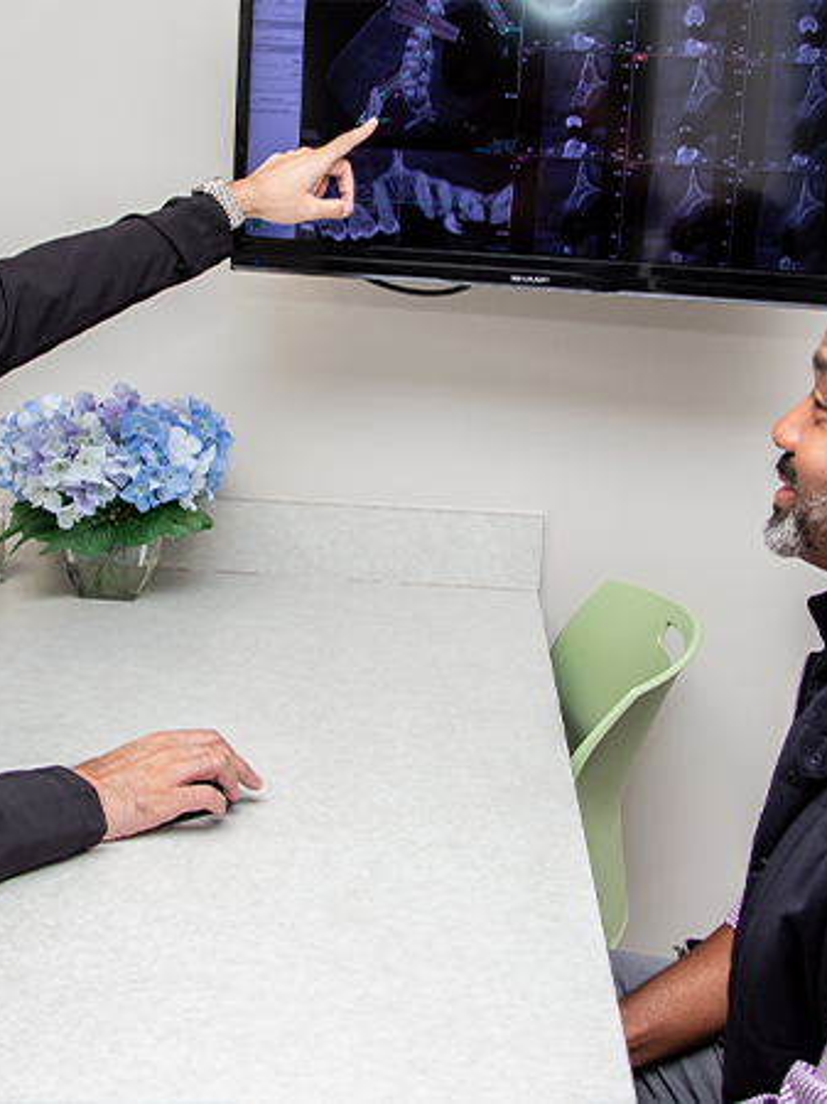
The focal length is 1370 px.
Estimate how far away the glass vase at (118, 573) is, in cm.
233.0
